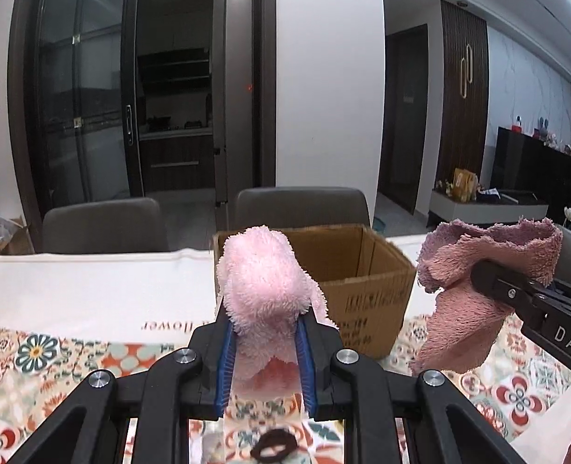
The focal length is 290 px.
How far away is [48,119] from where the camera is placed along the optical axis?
45.10 inches

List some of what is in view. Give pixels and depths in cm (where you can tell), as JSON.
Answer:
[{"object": "dark hair tie", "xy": [273, 444]}, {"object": "pale pink fluffy cloth", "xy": [261, 281], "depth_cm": 10.3}, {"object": "open cardboard box", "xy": [361, 285], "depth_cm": 29.7}, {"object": "patterned tablecloth", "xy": [35, 355], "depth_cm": 29.9}]

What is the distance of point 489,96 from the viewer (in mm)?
2199

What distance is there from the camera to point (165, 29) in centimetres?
254.8

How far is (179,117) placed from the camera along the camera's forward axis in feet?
10.575

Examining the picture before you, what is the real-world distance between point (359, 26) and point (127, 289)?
1532 mm

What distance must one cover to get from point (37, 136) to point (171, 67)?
2.168m

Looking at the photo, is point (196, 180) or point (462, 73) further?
point (196, 180)

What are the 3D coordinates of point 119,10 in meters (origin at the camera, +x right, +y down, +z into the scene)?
(-0.853, -1.183, 0.986)

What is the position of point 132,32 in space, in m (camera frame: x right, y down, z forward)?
(-0.770, -1.034, 1.059)

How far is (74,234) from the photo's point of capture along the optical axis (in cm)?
60.4

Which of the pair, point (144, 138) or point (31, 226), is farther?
point (144, 138)

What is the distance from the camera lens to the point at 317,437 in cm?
26.6

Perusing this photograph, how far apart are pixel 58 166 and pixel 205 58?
2303 mm

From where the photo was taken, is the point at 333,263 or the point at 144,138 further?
the point at 144,138

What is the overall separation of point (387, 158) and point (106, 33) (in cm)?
337.9

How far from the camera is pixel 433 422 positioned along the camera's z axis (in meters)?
0.050

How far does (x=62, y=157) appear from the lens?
49.72 inches
